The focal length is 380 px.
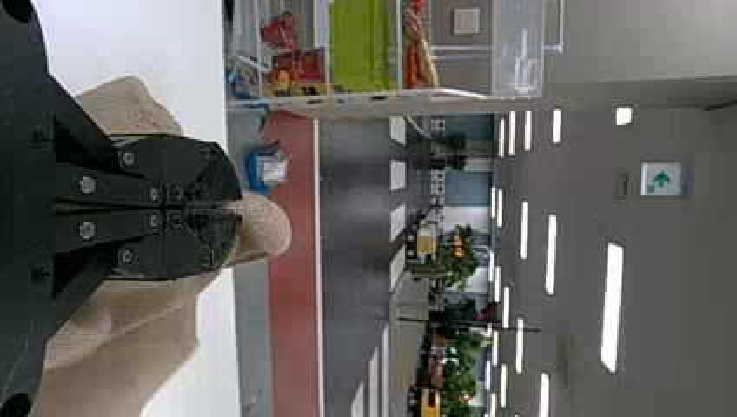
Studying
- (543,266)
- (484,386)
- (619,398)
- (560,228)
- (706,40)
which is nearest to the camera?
(706,40)

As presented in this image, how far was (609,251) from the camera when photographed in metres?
3.876

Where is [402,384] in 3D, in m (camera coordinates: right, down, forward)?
(0.706, 3.741, 7.873)

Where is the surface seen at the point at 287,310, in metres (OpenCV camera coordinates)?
(-0.578, 0.737, 2.680)

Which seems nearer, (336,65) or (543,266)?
(336,65)

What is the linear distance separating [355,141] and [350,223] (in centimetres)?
95.8

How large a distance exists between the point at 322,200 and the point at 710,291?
2821 millimetres

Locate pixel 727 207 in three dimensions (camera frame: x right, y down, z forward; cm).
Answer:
(212.5, 0.4, 221.0)

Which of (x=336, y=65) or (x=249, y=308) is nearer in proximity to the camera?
(x=336, y=65)

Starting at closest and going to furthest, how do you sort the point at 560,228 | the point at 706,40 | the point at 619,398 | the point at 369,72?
the point at 369,72 → the point at 706,40 → the point at 619,398 → the point at 560,228

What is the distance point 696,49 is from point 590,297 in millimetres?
3445

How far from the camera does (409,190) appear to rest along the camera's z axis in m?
9.209

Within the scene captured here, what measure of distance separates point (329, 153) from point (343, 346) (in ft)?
6.675

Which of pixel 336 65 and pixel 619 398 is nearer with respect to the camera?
pixel 336 65

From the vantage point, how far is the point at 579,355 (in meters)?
4.735

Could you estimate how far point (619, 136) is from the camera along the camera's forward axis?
3.669m

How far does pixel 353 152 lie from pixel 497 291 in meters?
8.546

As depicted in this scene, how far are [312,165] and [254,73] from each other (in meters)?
1.464

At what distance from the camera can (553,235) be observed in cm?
601.3

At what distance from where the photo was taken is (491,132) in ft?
39.480

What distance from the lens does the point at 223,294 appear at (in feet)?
1.740

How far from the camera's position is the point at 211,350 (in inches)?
20.12

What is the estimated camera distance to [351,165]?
4.297 meters
